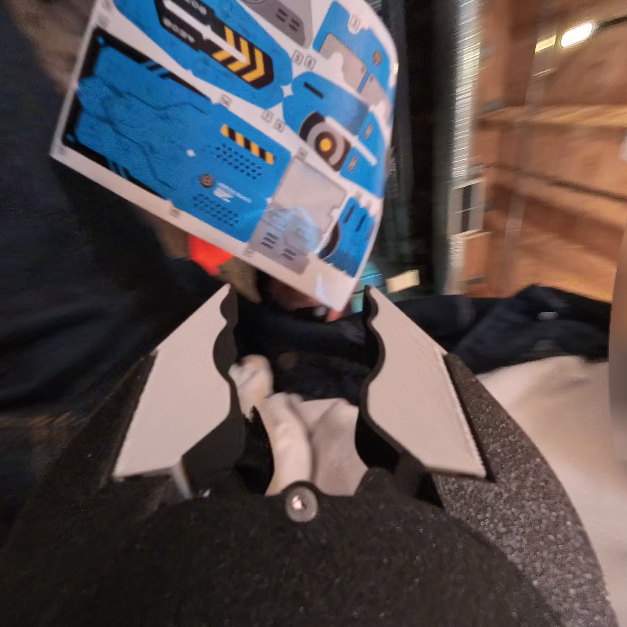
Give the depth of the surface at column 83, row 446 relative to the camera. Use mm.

63 mm.

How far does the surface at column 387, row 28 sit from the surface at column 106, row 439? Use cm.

644.2 cm.

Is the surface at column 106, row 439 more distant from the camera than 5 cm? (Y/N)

Y.

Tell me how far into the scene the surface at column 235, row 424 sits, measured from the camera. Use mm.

70 mm.

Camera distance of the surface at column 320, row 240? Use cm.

15.6 cm.

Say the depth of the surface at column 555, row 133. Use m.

2.769 m.

